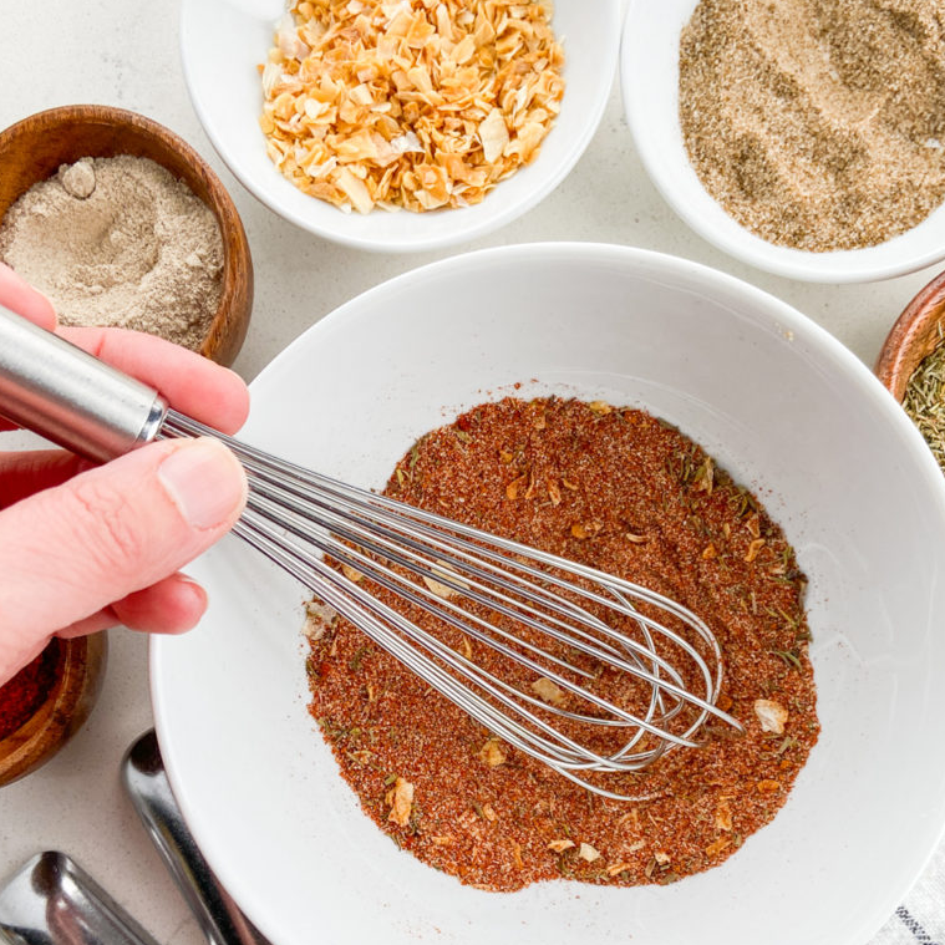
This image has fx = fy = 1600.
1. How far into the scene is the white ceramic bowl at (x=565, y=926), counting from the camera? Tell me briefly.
293 millimetres.
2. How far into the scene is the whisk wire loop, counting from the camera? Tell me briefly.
294 millimetres.
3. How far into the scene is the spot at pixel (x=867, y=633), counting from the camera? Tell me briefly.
285 millimetres.
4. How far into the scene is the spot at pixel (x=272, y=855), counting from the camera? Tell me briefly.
280 millimetres.
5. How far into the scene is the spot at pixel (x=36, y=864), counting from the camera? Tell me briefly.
309 millimetres.
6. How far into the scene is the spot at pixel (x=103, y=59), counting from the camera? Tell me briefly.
310 millimetres.
